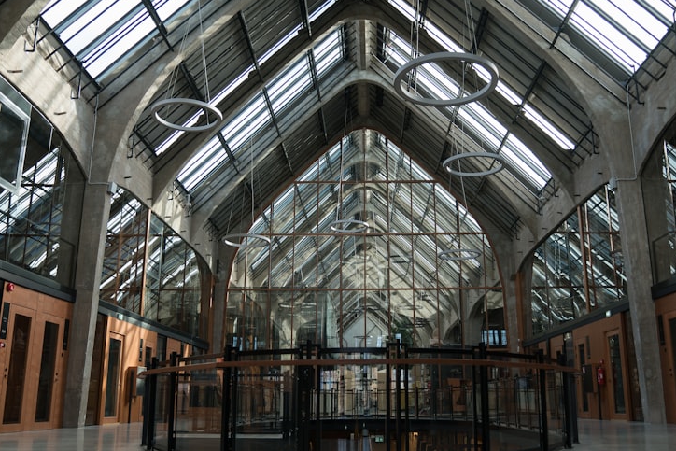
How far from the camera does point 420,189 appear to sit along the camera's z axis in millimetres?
40539

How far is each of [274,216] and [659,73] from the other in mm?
24936

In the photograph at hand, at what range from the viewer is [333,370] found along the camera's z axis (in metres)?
9.22

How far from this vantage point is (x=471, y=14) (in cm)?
2556

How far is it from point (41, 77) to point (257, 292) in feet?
71.8

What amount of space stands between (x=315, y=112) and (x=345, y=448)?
95.9 feet

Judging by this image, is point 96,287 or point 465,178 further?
point 465,178

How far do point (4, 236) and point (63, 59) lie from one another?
6.08 meters

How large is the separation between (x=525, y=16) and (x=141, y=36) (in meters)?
13.3

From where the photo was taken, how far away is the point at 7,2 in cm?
1752

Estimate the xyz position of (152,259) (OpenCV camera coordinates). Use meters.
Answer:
(-8.31, 1.52, 30.56)

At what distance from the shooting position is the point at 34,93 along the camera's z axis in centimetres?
1980

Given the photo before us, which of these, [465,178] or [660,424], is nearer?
[660,424]

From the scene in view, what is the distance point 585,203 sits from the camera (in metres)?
27.7

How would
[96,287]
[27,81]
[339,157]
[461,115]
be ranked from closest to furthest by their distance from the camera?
1. [27,81]
2. [96,287]
3. [461,115]
4. [339,157]

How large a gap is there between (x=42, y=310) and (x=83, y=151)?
566 centimetres

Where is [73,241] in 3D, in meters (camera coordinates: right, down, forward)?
(-8.99, 0.54, 23.26)

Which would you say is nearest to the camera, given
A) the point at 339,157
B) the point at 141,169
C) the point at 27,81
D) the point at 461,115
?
the point at 27,81

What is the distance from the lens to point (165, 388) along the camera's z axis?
11.7 metres

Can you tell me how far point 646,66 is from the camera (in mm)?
21152

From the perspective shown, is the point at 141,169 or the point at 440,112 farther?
the point at 440,112

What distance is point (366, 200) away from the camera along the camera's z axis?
41.7 meters

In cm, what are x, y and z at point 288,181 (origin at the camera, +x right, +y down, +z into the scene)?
(-302, -267, 4102)
